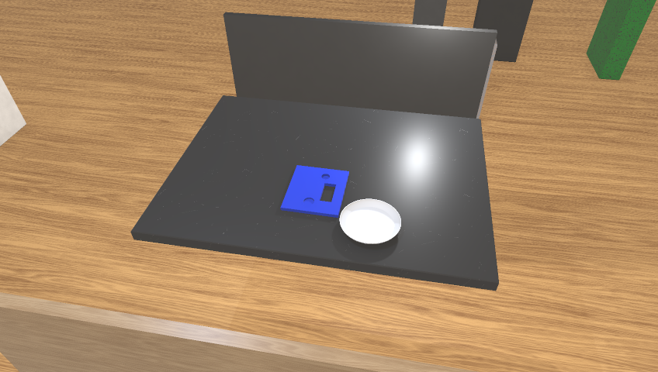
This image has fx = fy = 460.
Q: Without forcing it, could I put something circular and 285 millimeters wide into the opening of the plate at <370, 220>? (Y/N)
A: N.
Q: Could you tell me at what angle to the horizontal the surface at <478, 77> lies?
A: 90 deg.
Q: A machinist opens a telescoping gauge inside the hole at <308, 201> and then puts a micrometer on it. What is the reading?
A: 25 millimeters.
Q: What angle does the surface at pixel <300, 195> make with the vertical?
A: 89 deg.
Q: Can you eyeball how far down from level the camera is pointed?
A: 42 deg.
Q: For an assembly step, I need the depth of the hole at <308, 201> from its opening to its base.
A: 4 millimeters.
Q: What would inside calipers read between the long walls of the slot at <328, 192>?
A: 28 millimeters.
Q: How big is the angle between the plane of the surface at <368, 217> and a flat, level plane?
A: 0 deg.
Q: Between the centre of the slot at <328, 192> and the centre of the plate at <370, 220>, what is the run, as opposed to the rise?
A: 135 millimeters.
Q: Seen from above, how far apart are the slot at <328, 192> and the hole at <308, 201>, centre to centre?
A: 53 millimeters.
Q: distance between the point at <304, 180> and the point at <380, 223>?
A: 223 millimeters.
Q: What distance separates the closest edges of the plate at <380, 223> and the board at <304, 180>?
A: 9 millimeters.
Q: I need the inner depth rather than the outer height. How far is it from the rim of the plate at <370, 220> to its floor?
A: 12 millimeters.
